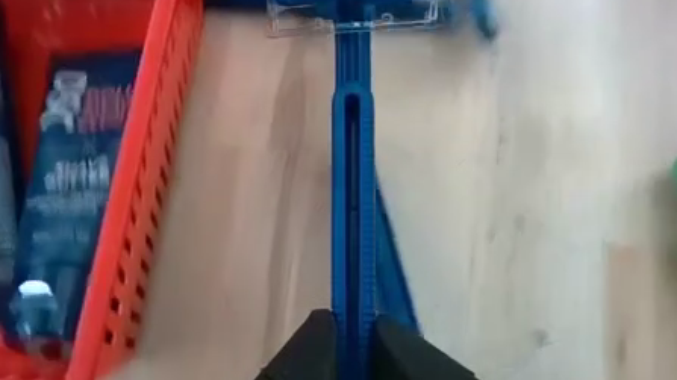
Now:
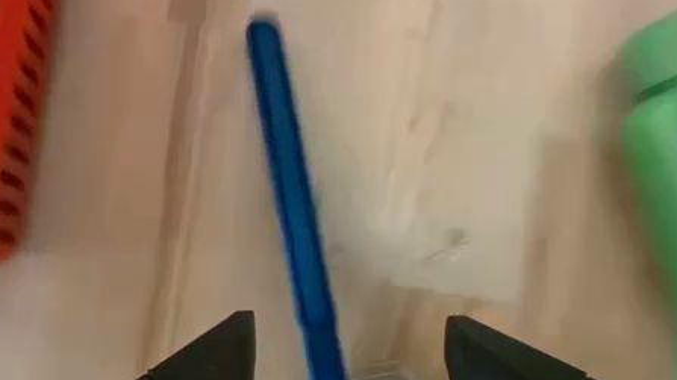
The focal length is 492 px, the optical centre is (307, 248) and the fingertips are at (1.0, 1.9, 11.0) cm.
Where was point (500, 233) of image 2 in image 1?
[581, 333]
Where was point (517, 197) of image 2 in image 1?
[592, 299]
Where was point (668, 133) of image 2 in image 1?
out of view
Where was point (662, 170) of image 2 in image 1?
out of view
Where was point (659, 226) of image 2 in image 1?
out of view
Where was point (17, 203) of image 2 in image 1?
[140, 313]
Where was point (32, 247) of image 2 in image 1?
[144, 354]
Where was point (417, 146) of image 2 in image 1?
[496, 258]
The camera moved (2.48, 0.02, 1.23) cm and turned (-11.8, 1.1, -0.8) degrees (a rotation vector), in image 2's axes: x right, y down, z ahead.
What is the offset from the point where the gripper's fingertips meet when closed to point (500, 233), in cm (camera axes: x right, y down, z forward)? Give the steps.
Match in image 1: (581, 333)
Lens distortion: small
Without the rotation = (581, 333) rotated by (11.8, -1.1, 0.8) degrees = (564, 234)
Shift in x = 564 - 500 = 64 px
Pixels from centre = 564 - 307 = 257 px
Depth = (focal length · move right - pixels from centre · move ahead) / shift = (492 · 2.48 - 257 · 1.23) / 64 = (1220.16 - 316.11) / 64 = 904.05 / 64 = 14.1 cm
Right of the camera = (x - centre x) · depth / focal length = (500 - 307) · 14.1 / 492 = 5.5 cm
Down from the camera = (y - centre y) · depth / focal length = (233 - 248) · 14.1 / 492 = -0.4 cm
Offset = (right, down, depth) - fingertips = (5.5, -0.4, 14.1) - (1.0, 1.9, 11.0) = (4.5, -2.3, 3.1) cm
Would the fingertips close on that exact spot? no
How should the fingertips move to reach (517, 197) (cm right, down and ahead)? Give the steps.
Match in image 1: (592, 299)
Lens distortion: small
Without the rotation = (592, 299) rotated by (11.8, -1.1, 0.8) degrees = (579, 201)
Shift in x = 579 - 517 = 62 px
Pixels from centre = 579 - 307 = 272 px
Depth = (focal length · move right - pixels from centre · move ahead) / shift = (492 · 2.48 - 272 · 1.23) / 62 = (1220.16 - 334.56) / 62 = 885.6 / 62 = 14.3 cm
Right of the camera = (x - centre x) · depth / focal length = (517 - 307) · 14.3 / 492 = 6.1 cm
Down from the camera = (y - centre y) · depth / focal length = (197 - 248) · 14.3 / 492 = -1.5 cm
Offset = (right, down, depth) - fingertips = (6.1, -1.5, 14.3) - (1.0, 1.9, 11.0) = (5.1, -3.4, 3.3) cm
Would the fingertips close on that exact spot? no
